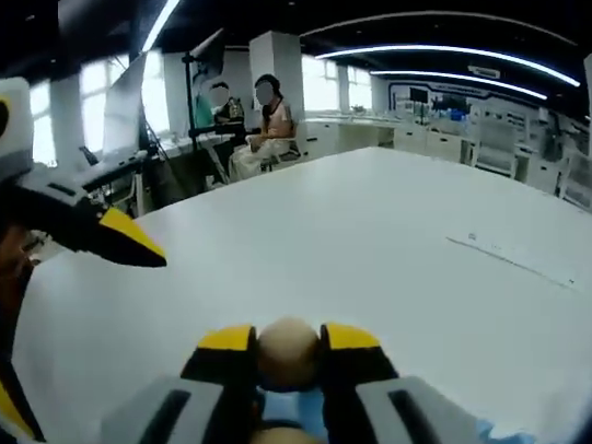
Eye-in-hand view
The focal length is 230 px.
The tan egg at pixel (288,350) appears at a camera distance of 10.5 cm.
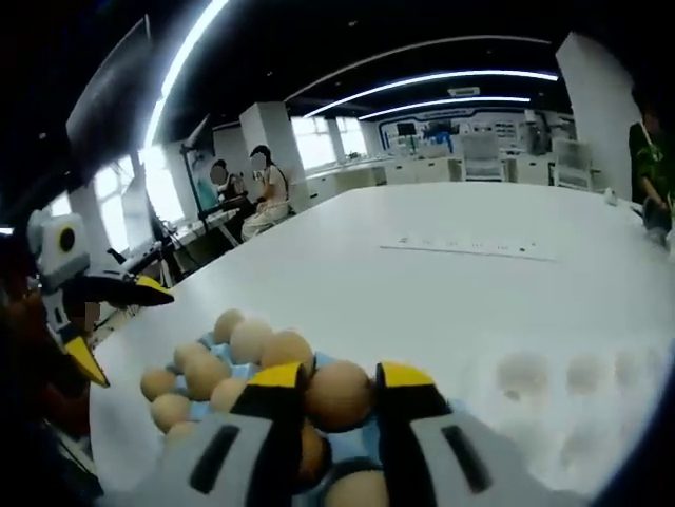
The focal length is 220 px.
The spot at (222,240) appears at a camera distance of 197.3 cm.
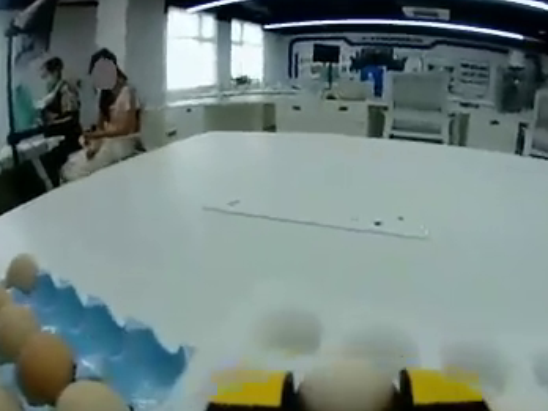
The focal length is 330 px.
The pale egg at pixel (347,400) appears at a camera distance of 9.3 cm.
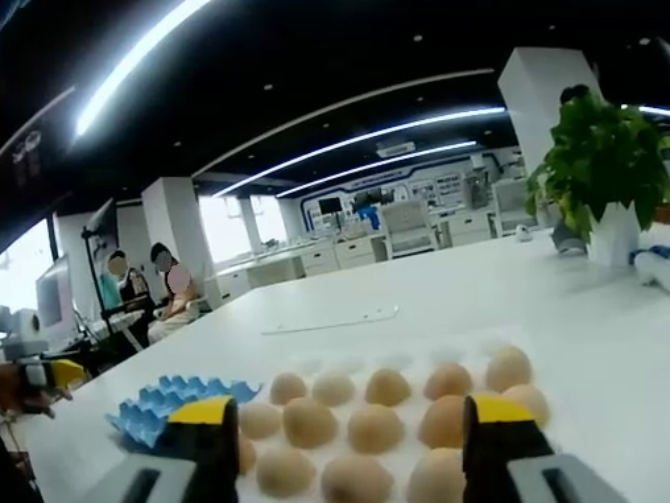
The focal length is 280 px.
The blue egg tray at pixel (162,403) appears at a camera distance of 28.1 cm.
